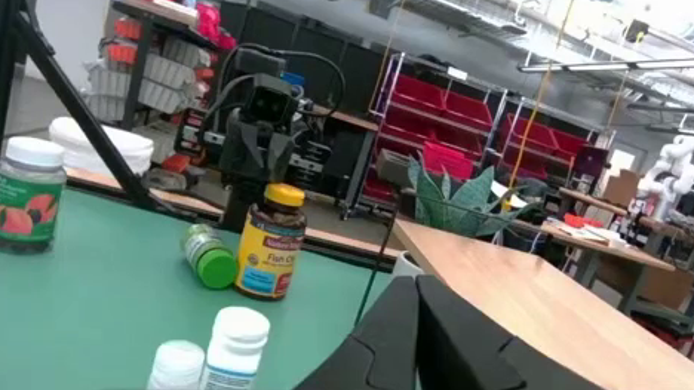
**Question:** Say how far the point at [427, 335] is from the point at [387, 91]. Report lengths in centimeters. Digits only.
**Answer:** 429.9

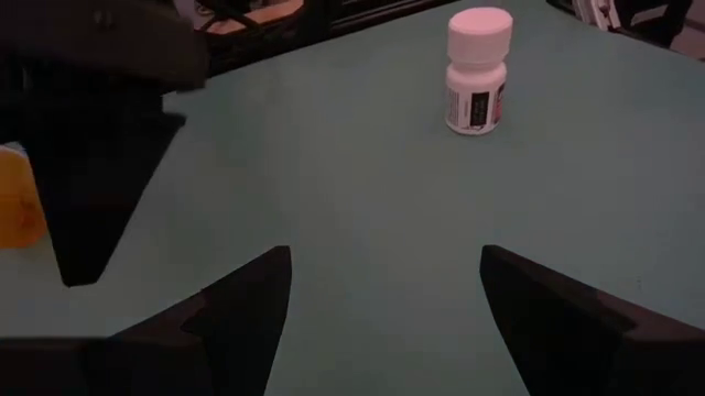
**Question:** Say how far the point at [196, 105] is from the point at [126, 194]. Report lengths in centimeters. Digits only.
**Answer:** 19.8

